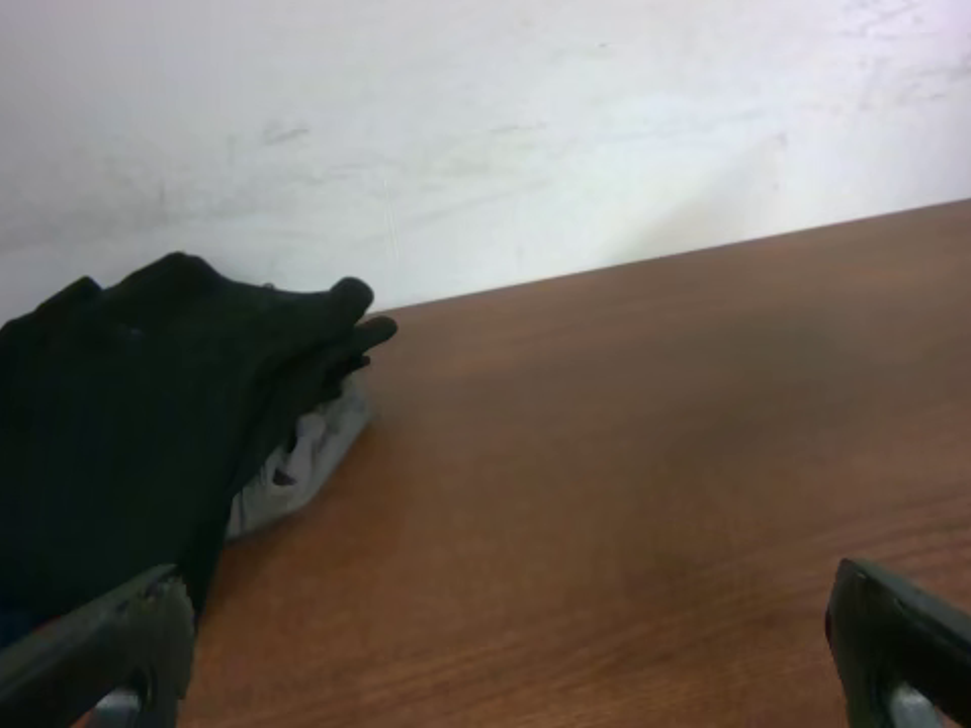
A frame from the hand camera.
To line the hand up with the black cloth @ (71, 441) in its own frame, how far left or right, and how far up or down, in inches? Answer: left 8.9, down 4.3
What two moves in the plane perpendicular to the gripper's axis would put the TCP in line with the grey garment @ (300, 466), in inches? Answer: left 4.8, down 5.7
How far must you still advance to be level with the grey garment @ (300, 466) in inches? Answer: 9.5
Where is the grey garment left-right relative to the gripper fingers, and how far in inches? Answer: left 4.8
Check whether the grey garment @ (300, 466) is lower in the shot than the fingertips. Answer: no
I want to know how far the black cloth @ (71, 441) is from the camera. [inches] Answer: 13.1
